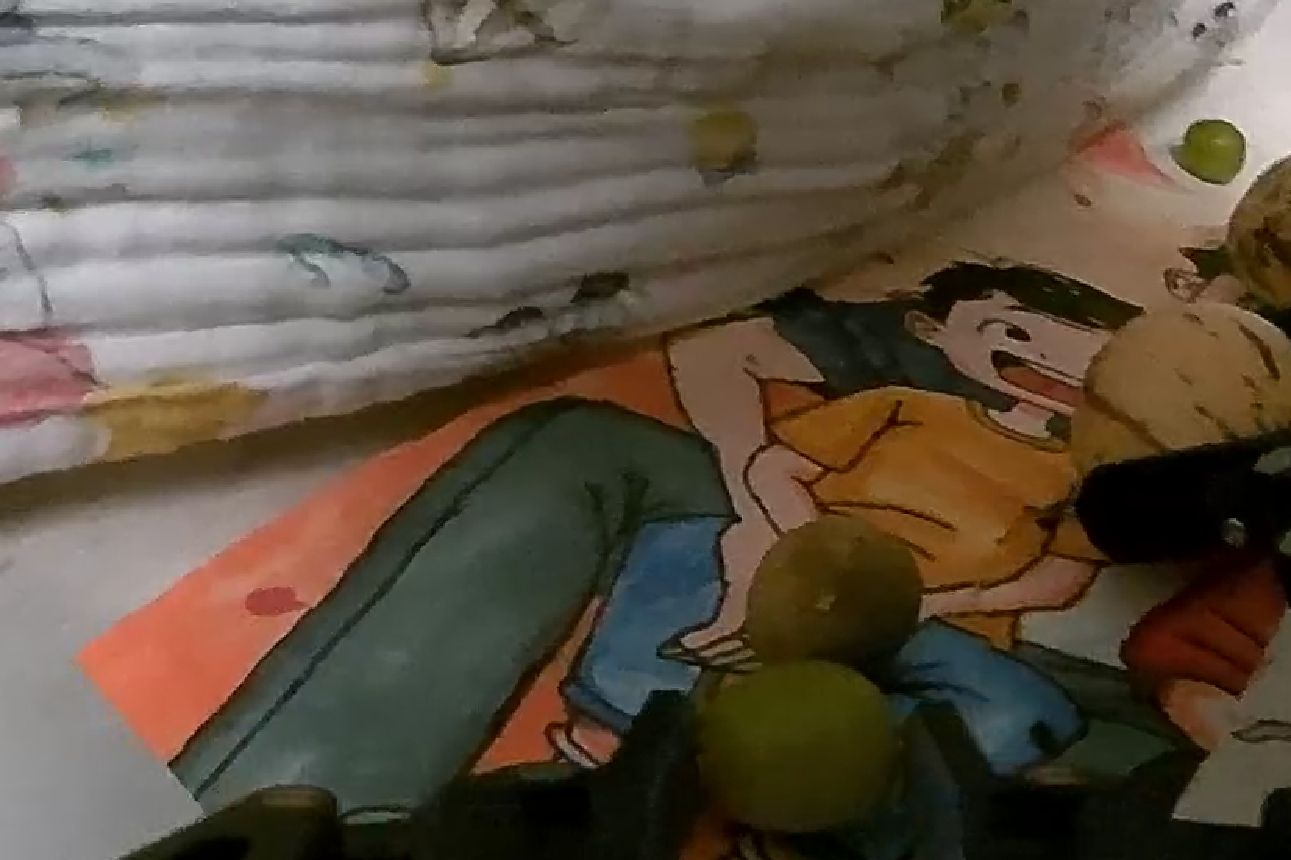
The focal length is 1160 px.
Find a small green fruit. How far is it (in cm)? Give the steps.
Location: (800, 742)
Opposite edges: (799, 662), (799, 834)
Span in the image = 834 - 662 = 172 px
Physical span ≈ 2.4 cm
Distance from the camera = focal length * physical span / span in the image = 1160 * 2.4 / 172 = 16.2 cm
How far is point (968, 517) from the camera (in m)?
0.23
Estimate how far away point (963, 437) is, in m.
0.25
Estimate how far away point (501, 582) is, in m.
0.20
